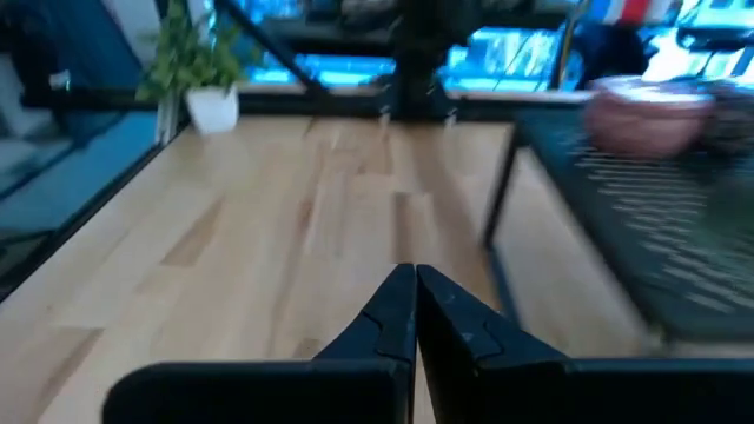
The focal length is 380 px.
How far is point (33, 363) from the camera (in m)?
0.260
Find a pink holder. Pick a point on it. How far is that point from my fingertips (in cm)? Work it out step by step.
Where the fingertips would meet: at (422, 278), depth ≈ 10.9 cm
Pink holder: at (645, 117), depth ≈ 22.8 cm
Ahead = object depth - fingertip depth = 22.8 - 10.9 = 11.9 cm
Right of the fingertips ≈ 14.6 cm
Down from the fingertips ≈ -7.7 cm
Total distance = √(ahead² + right² + down²) = √(11.9² + 14.6² + (-7.7)²) = 20.3 cm
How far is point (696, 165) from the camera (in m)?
0.241
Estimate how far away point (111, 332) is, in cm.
28.2
